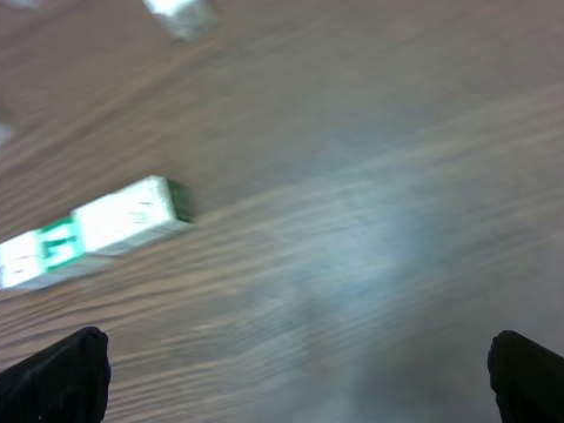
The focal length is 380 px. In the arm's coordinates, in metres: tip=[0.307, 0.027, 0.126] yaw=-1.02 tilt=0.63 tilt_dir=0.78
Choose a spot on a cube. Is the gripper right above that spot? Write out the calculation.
Cube: at (142, 213)
Where the gripper would land: (345, 310)
Error right in the image ≈ -0.119 m
Error up in the image ≈ 0.056 m
Image right, in the arm's axes = (cos(yaw), sin(yaw)) = (cos(-1.02), sin(-1.02)) = (0.523, -0.852)
Image up, in the arm's axes = (-sin(yaw), cos(yaw)) = (0.852, 0.523)
Move = error right × image right + error up × image up = -0.119 × (0.523, -0.852) + 0.056 × (0.852, 0.523) = (-0.015, 0.131) m
New position = tip + move = (0.307, 0.027) + (-0.015, 0.131) = (0.292, 0.158) m
Length of the move = √((-0.015)² + 0.131²) = 0.132 m
Lined up (within 0.02 m)? 0.132 ≥ 0.02, so no
